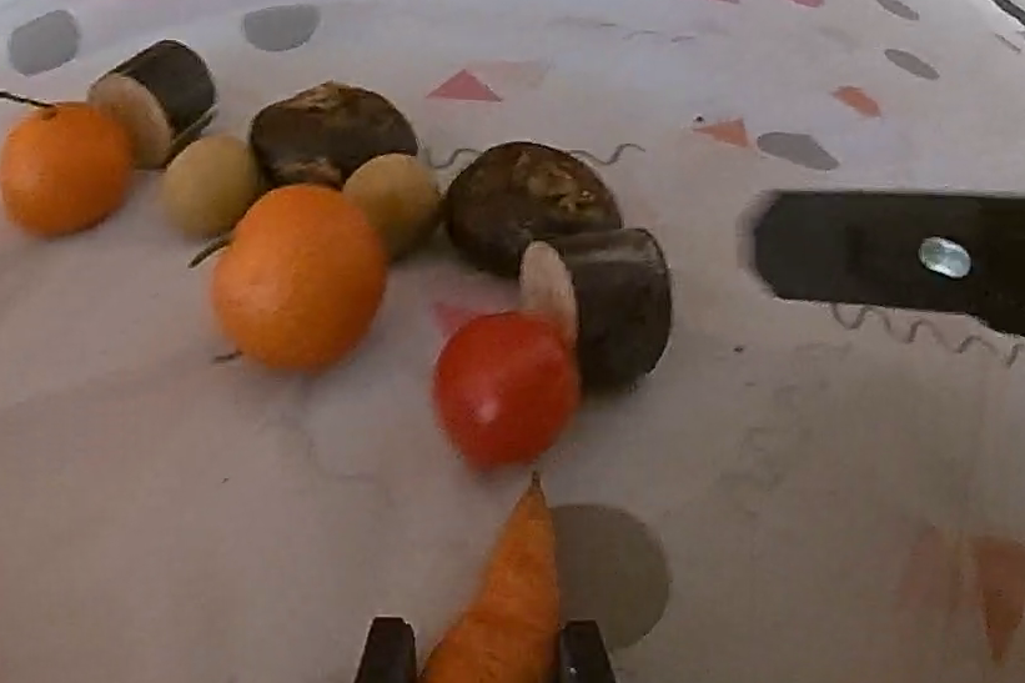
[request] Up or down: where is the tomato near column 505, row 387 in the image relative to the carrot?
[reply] up
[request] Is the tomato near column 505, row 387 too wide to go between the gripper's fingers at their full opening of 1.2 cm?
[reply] yes
